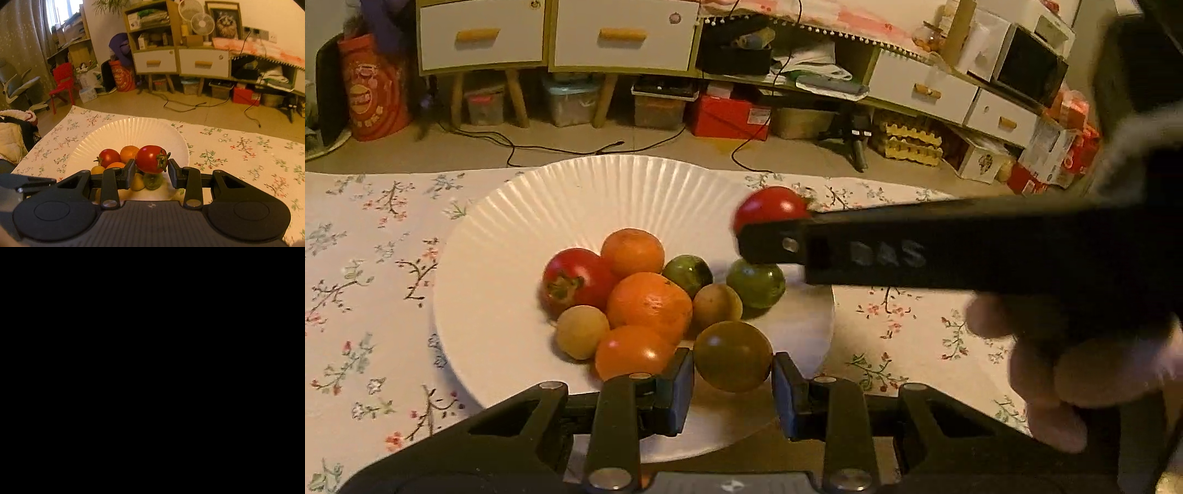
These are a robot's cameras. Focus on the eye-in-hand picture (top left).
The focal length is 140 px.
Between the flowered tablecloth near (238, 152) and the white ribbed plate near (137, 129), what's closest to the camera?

The flowered tablecloth.

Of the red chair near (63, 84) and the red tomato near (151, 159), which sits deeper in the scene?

The red chair.

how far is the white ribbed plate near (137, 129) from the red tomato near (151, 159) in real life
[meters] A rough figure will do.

0.15 m.

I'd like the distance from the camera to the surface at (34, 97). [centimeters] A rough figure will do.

163 cm.

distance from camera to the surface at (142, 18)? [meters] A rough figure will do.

0.84 m.

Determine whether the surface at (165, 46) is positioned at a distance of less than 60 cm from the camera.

No.

